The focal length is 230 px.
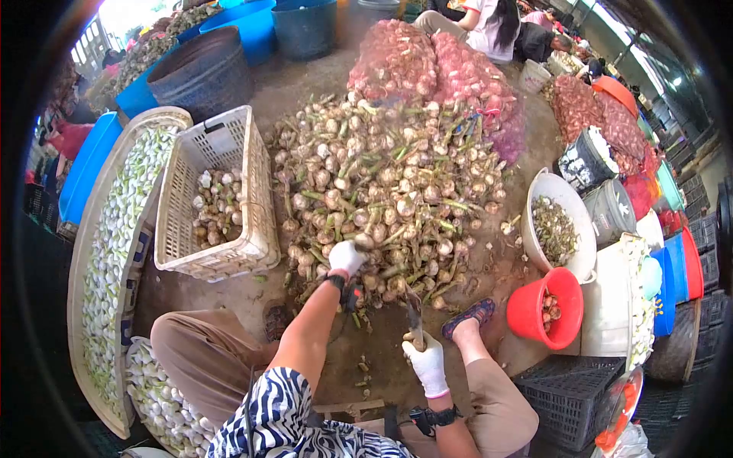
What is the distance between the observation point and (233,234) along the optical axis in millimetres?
718

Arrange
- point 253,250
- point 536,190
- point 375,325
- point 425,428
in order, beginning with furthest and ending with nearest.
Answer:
point 536,190 → point 375,325 → point 253,250 → point 425,428

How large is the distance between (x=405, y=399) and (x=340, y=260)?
564 mm

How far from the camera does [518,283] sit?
874 millimetres

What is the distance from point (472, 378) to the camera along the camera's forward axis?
1.763 ft

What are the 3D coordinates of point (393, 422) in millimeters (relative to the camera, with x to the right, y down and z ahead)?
(38, 479, 462)

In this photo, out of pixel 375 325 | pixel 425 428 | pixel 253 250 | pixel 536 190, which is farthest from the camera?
pixel 536 190

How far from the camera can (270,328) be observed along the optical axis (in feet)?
2.187

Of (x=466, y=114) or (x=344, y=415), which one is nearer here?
(x=344, y=415)

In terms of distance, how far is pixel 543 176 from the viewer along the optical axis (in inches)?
37.53

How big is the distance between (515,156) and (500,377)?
101.3 cm

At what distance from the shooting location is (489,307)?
2.475 feet

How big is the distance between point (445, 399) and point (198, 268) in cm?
73.5

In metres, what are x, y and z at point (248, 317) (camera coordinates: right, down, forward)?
(-0.464, 0.287, 0.707)

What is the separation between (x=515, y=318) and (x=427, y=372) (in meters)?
0.570

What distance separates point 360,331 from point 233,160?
858 mm

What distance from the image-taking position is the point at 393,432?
0.416m

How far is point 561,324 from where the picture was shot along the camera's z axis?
68.4cm

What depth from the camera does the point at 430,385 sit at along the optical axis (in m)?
0.375

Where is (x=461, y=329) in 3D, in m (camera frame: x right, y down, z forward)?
(0.271, 0.304, 0.693)

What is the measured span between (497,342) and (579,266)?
0.551 m

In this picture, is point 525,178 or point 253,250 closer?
point 253,250

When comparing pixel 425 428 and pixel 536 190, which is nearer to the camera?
pixel 425 428
